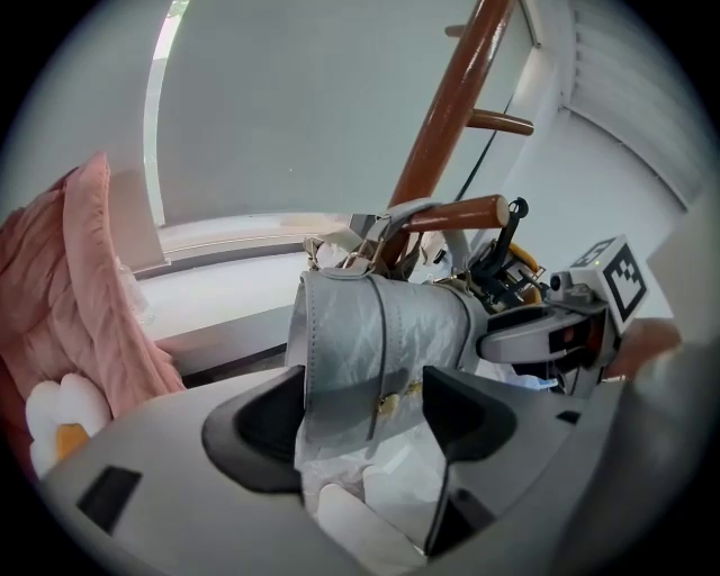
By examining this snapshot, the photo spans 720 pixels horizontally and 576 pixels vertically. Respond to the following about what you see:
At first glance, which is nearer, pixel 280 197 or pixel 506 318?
pixel 506 318

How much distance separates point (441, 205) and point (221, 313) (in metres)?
0.632

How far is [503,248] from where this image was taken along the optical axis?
3.880 feet

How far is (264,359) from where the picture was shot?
2.423 feet

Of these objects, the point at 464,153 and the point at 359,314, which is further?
the point at 464,153

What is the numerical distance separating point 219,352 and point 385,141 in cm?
101.9

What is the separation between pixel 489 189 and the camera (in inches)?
40.74

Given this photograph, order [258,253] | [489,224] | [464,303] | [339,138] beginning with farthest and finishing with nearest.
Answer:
[258,253]
[339,138]
[464,303]
[489,224]

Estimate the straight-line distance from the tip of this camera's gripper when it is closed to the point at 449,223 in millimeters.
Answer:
113

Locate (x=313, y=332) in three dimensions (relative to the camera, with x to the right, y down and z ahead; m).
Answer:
(-0.029, 0.026, 0.093)

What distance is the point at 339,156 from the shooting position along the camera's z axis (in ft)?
1.605

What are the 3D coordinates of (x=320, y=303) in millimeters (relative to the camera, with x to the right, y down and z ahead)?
(-26, 10, 100)

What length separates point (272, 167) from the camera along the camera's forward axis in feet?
1.301

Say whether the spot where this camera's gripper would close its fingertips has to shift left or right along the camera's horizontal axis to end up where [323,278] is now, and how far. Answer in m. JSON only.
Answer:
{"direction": "left", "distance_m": 0.034}

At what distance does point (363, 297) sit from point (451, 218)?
0.264 ft

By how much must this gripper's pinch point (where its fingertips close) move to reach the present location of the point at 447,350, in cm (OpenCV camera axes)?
(5.7, -0.4, 0.9)

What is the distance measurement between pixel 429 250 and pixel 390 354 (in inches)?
44.57

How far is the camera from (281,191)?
18.30 inches

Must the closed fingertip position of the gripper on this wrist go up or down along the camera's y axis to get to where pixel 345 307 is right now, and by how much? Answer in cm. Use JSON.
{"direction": "up", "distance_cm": 4.0}

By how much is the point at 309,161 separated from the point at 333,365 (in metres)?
0.584

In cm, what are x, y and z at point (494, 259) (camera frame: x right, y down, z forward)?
(113.9, -23.7, 125.4)

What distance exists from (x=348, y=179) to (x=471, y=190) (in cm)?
116.2

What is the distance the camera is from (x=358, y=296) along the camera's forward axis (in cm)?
10.7

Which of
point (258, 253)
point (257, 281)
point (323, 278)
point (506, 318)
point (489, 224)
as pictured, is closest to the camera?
point (489, 224)

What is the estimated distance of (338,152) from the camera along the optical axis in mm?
476

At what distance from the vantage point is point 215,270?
546 mm

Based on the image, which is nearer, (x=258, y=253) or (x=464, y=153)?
(x=258, y=253)
